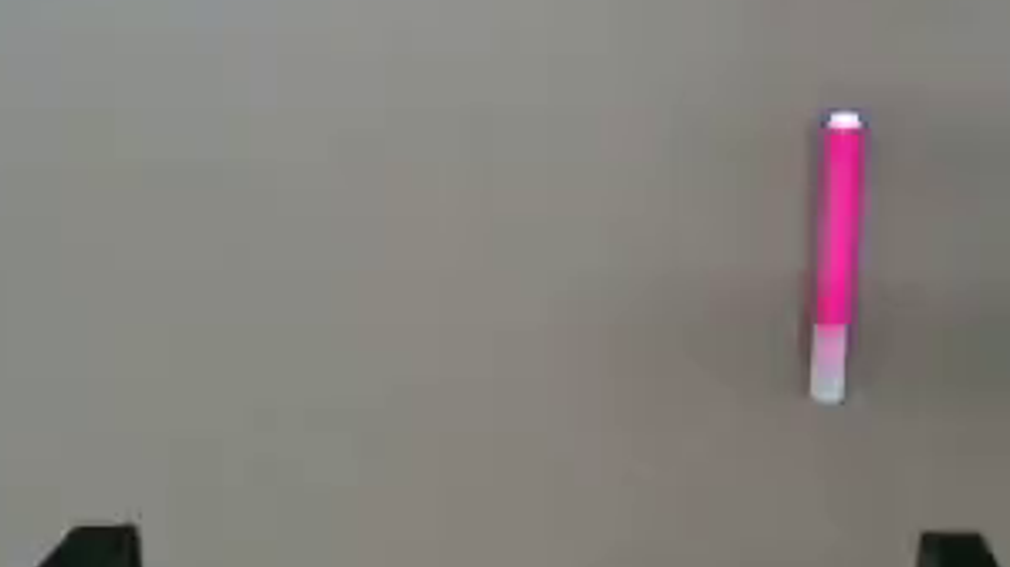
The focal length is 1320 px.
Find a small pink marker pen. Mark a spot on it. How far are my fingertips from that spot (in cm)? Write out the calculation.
Where the fingertips would meet: at (538, 552), depth ≈ 15.6 cm
Small pink marker pen: at (846, 126), depth ≈ 58.1 cm
Ahead = object depth - fingertip depth = 58.1 - 15.6 = 42.5 cm
Right of the fingertips ≈ 11.4 cm
Down from the fingertips ≈ -5.1 cm
Straight-line distance = sqrt(ahead^2 + right^2 + down^2) = sqrt(42.5^2 + 11.4^2 + (-5.1)^2) = 44.3 cm
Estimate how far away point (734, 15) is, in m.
0.591
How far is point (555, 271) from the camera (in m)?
0.606
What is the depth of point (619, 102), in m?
0.597
